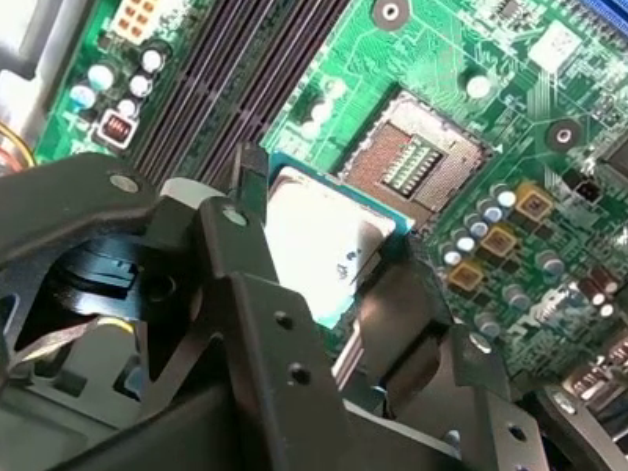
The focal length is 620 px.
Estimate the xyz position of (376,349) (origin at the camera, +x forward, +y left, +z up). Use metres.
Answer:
(0.140, -0.014, -0.026)

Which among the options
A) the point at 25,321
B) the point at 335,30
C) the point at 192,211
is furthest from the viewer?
the point at 335,30

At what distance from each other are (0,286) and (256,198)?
57mm

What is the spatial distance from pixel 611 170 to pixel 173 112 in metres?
0.15

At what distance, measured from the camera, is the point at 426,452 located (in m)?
0.09

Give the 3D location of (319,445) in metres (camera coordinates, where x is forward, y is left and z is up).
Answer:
(0.070, -0.001, -0.024)

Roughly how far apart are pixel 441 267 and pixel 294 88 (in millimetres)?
89

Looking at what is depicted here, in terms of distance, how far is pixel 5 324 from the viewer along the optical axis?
0.08 m

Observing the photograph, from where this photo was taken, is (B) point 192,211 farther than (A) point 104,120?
No

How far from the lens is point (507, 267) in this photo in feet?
0.81

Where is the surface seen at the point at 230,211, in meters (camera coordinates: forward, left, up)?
(0.114, 0.015, 0.004)

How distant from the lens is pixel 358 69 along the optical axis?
21.0 cm

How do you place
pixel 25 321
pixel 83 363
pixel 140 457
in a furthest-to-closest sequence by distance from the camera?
pixel 83 363, pixel 25 321, pixel 140 457

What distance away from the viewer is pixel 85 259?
0.335ft

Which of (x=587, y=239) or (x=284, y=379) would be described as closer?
(x=284, y=379)

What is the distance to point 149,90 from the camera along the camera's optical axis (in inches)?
7.99

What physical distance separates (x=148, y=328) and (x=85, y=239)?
22 mm

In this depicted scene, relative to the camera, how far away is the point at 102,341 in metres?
0.28

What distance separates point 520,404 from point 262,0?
139mm

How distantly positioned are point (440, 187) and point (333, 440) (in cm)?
16.6

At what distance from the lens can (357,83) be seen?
0.21 m

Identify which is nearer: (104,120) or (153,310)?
(153,310)

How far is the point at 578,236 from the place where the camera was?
0.789 ft
